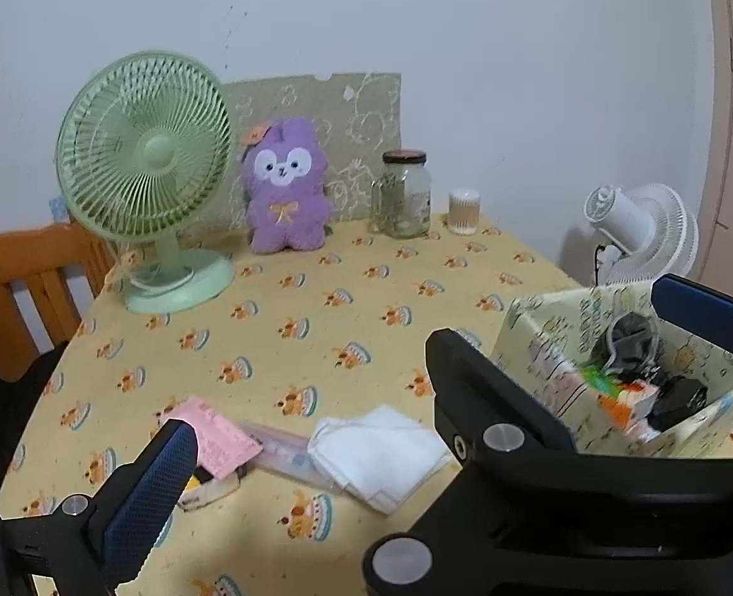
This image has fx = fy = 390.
nearer item, the spot at [523, 230] vs the spot at [458, 395]: the spot at [458, 395]
excess range of the spot at [338, 355] relative to the spot at [658, 384]: 11.5 centimetres
the spot at [598, 255] camera range: 73.3 centimetres
the spot at [281, 574] distance to camera: 19.3 centimetres
